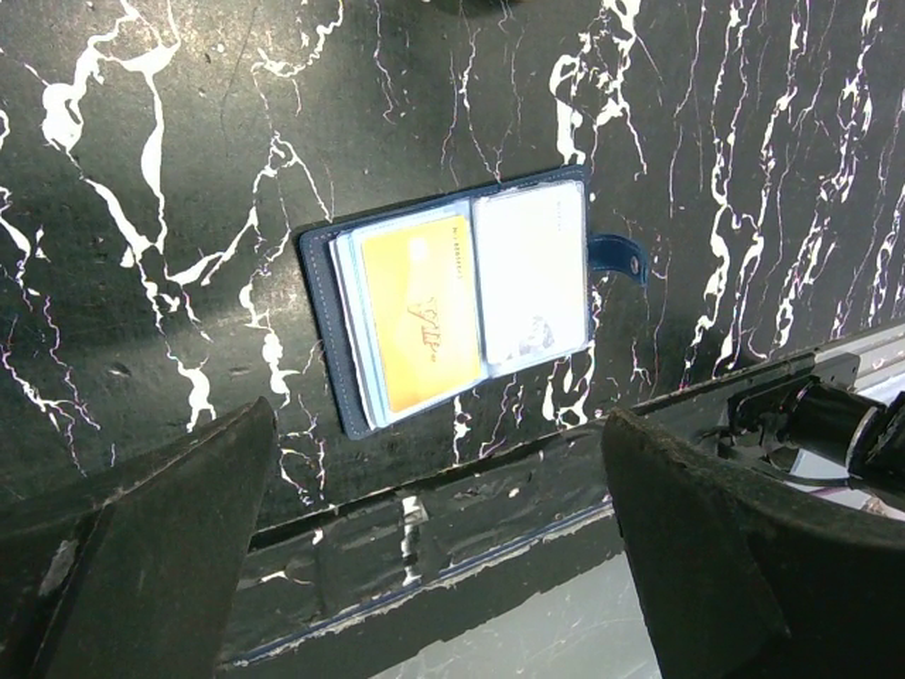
Q: How far off is the pocketed gold card at (419, 268) from the hand's fingertips? Reply in plain English.
A: About 4.6 inches.
Q: Fingertips to the card holder at (617, 253), what's the distance? Reply in plain English.
A: It's 7.7 inches.
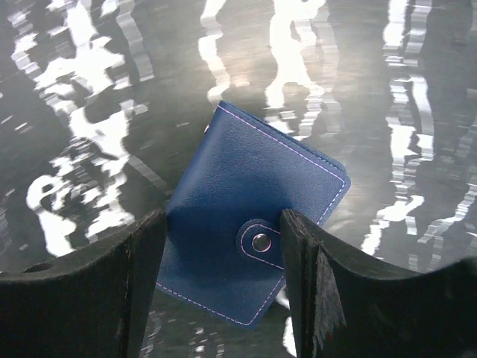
Q: How far off is the navy card holder at (249, 171) from the hand's fingertips? Reply in plain English.
A: About 1.0 inches.
